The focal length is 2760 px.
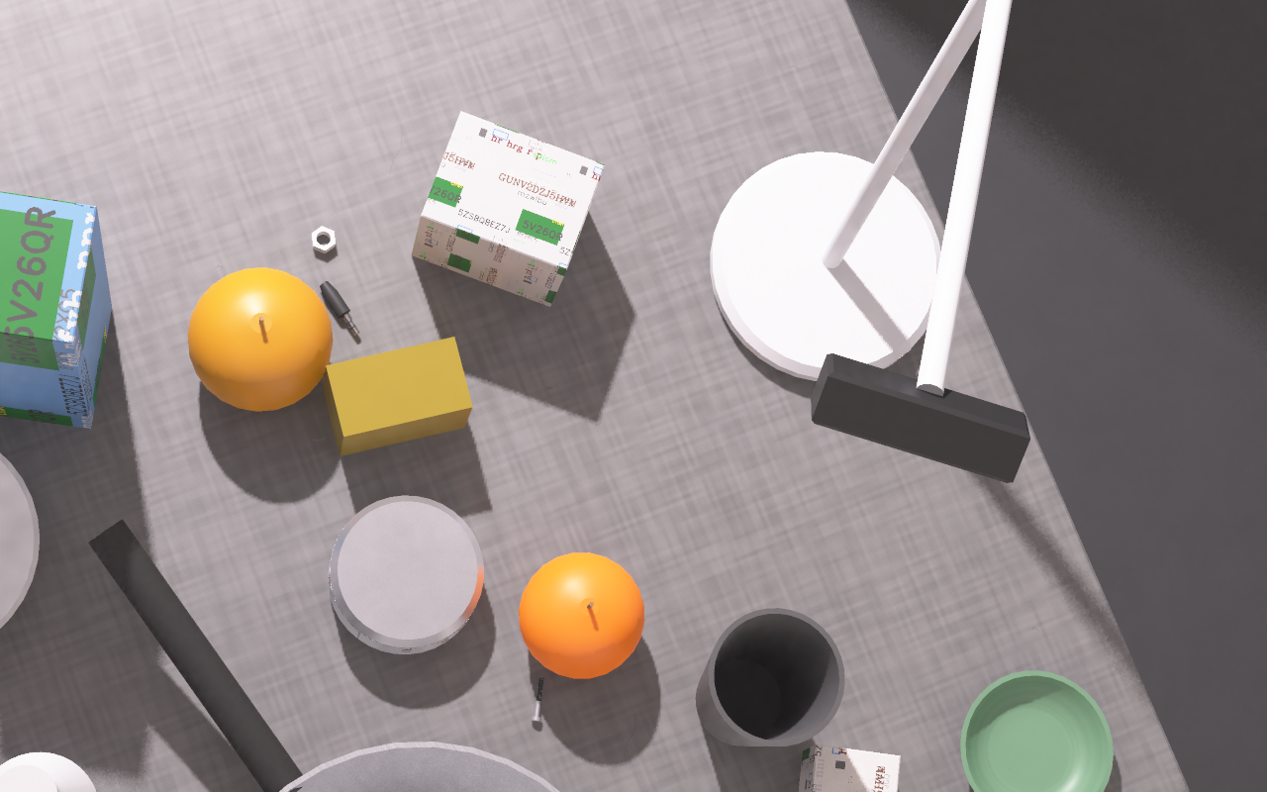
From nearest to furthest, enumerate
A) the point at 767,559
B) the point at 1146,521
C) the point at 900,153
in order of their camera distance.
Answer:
1. the point at 900,153
2. the point at 767,559
3. the point at 1146,521

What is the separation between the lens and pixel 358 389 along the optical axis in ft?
4.98

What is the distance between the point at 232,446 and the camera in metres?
1.55

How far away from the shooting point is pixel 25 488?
1.50 m

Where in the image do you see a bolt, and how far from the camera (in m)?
(538,701), 1.543 m

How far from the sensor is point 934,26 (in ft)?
8.38

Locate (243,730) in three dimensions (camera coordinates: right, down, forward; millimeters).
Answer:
(-208, 178, 1469)

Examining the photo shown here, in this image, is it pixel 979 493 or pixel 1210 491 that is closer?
pixel 979 493

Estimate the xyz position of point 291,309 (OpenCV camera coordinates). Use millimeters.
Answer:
(-186, -47, 1505)

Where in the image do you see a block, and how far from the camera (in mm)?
[397,396], 1520 mm

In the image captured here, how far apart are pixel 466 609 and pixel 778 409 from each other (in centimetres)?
22.5

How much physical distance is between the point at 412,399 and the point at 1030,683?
388 mm

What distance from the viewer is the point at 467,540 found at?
152.7cm

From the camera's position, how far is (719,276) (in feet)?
5.26

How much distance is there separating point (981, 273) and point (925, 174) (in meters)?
0.10

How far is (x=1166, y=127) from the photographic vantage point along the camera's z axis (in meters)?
2.56

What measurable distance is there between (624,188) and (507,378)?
135mm

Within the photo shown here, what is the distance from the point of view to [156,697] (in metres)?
1.52
